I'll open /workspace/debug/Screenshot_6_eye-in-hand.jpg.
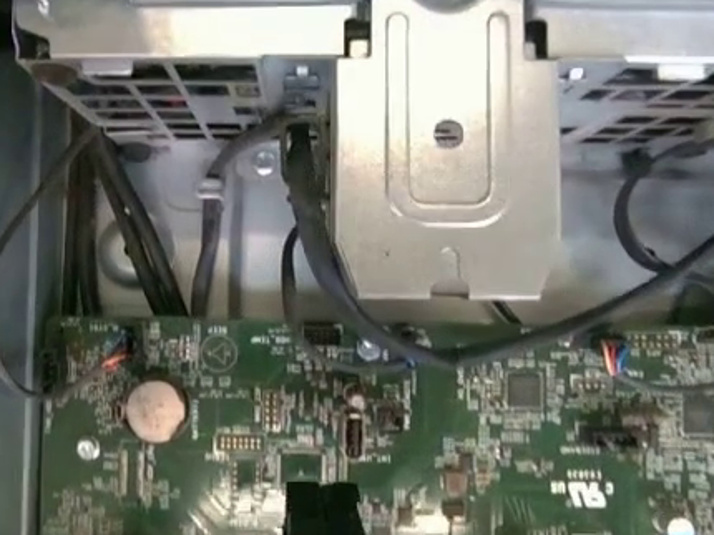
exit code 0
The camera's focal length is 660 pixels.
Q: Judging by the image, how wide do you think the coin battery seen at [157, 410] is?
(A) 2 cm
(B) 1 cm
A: A
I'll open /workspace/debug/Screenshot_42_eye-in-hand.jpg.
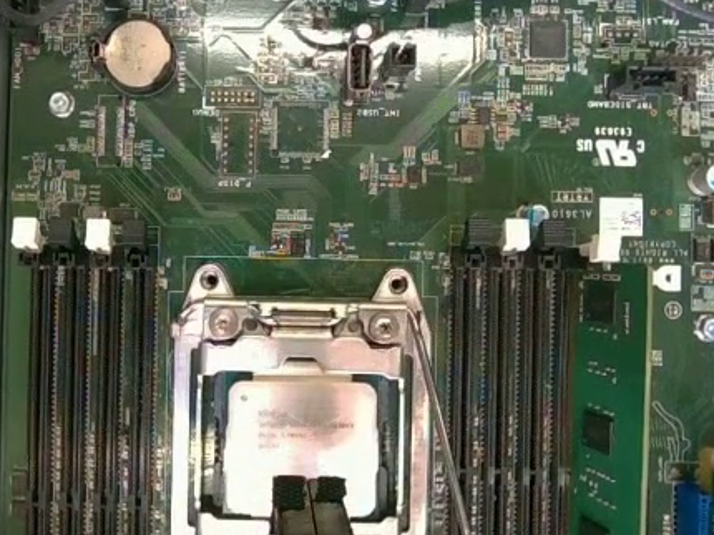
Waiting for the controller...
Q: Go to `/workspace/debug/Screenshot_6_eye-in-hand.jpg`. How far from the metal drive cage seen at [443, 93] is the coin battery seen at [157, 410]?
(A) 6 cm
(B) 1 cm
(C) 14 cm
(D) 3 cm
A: C
